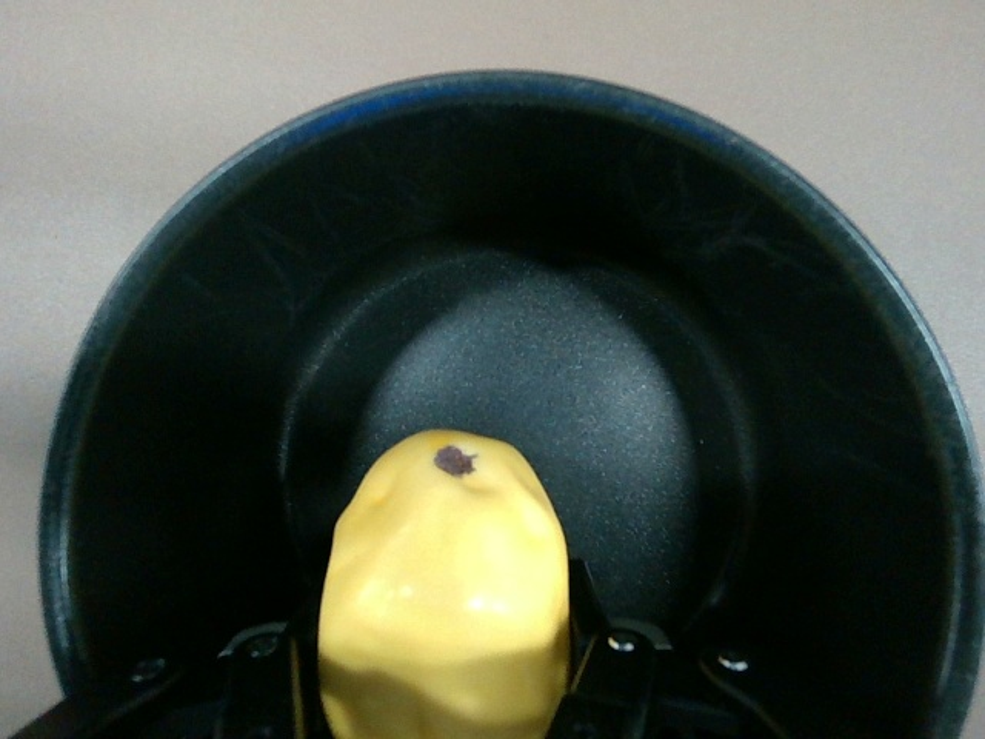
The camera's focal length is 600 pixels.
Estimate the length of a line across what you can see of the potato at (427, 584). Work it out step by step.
Actual span ≈ 4.8 cm
Endpoints: (323, 584), (568, 584)
Span in pixels = 568 − 323 = 245 px
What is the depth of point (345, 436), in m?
0.20
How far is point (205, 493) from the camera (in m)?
0.16
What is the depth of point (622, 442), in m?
0.19
